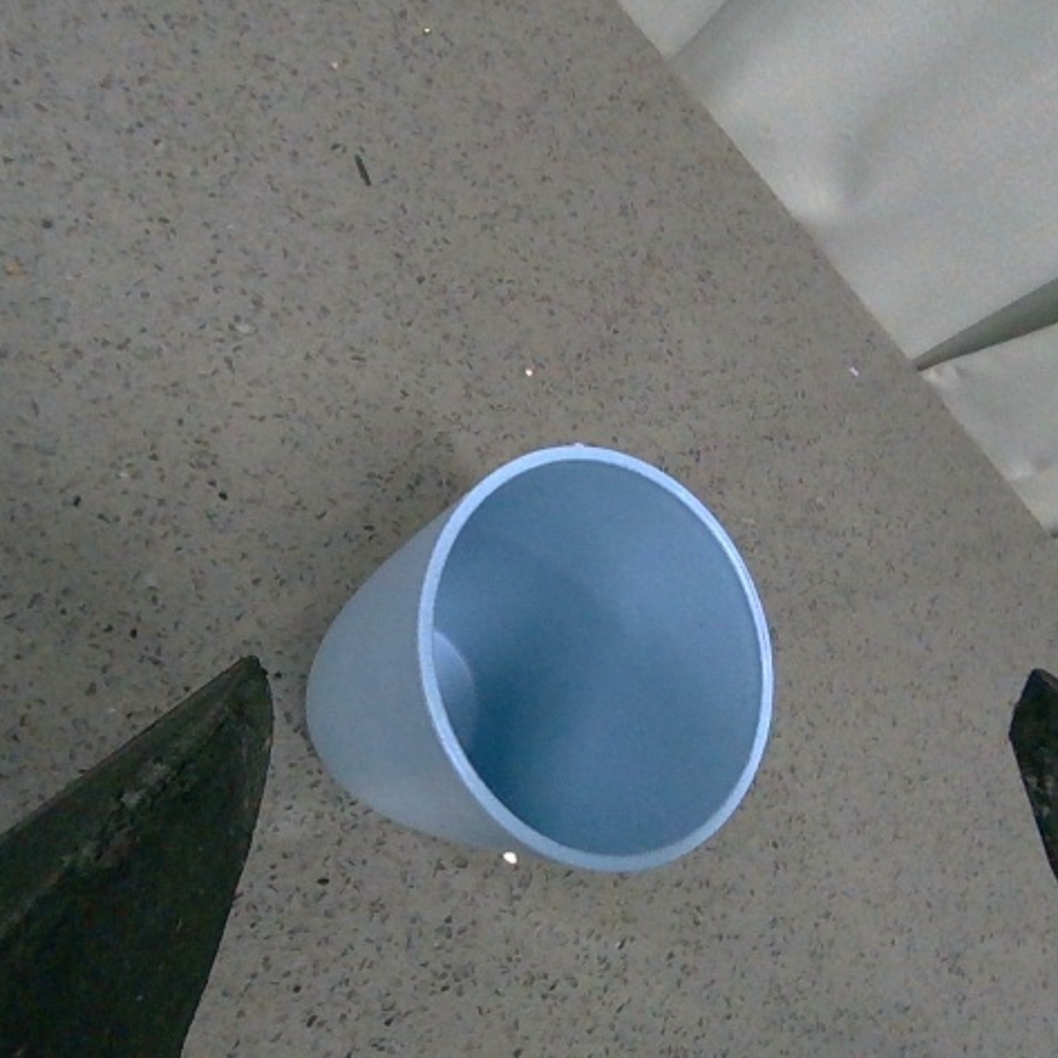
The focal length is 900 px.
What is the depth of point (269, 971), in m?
0.213
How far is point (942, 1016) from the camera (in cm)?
33.4
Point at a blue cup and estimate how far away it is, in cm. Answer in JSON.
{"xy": [544, 683], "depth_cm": 23.6}
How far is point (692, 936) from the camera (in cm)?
28.2
